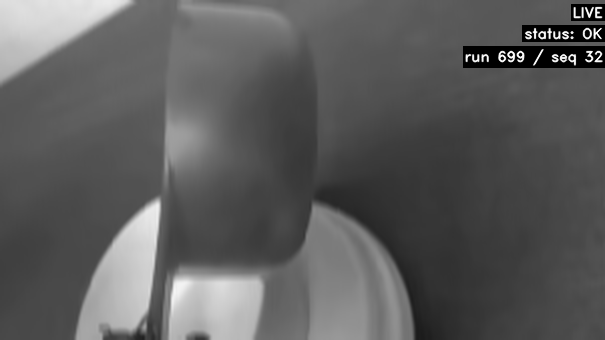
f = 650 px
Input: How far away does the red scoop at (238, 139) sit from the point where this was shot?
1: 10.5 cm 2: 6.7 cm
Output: 1: 10.5 cm
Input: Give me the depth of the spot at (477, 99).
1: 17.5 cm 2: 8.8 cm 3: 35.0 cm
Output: 3: 35.0 cm
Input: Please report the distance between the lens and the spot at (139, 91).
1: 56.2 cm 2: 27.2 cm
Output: 1: 56.2 cm
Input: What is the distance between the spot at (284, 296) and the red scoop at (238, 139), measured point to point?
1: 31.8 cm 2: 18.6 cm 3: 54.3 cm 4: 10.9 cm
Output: 2: 18.6 cm
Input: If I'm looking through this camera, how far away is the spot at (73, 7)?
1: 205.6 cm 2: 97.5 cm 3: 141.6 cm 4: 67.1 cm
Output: 4: 67.1 cm
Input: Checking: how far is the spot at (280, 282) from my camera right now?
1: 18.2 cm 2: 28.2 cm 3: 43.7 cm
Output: 2: 28.2 cm
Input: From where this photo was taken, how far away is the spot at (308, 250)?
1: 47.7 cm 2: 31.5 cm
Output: 2: 31.5 cm
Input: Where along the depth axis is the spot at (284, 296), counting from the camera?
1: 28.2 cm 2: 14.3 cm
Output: 1: 28.2 cm
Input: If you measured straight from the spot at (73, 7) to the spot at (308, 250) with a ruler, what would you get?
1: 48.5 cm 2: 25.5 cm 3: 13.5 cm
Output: 1: 48.5 cm
